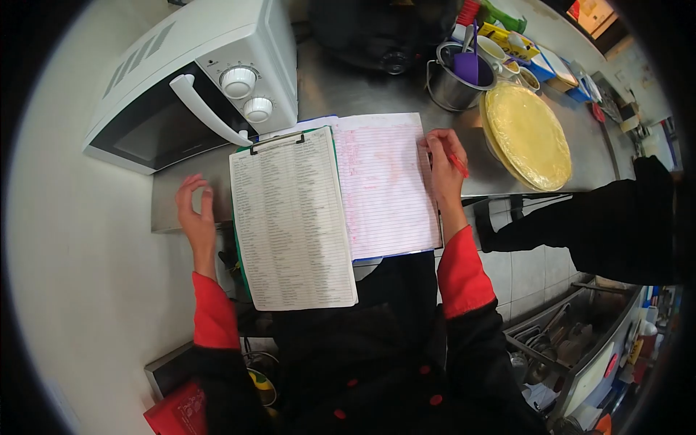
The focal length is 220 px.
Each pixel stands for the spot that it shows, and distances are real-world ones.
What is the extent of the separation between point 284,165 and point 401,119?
0.798ft

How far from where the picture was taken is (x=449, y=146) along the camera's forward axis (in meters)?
0.34

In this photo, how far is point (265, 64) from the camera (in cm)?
22.9

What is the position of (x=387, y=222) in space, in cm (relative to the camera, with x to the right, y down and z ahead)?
(6.9, -1.1, 39.9)

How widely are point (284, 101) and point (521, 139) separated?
0.42 meters

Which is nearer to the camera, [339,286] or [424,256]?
[339,286]

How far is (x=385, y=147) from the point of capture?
0.39m

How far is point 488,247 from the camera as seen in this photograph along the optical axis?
1.15m

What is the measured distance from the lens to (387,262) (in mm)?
606

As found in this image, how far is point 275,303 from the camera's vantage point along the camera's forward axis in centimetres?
40.6

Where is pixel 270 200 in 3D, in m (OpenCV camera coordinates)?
(-0.146, -0.053, 0.396)

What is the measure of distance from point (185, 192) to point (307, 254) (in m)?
0.26

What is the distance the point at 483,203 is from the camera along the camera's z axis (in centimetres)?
120.2

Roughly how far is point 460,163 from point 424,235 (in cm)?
14.7

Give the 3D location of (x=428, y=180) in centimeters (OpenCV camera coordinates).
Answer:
(15.1, -9.2, 40.0)

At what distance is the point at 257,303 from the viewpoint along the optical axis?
1.357 feet

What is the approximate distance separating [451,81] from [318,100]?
287mm

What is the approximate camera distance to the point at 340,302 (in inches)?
15.35

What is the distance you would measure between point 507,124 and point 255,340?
2.663ft
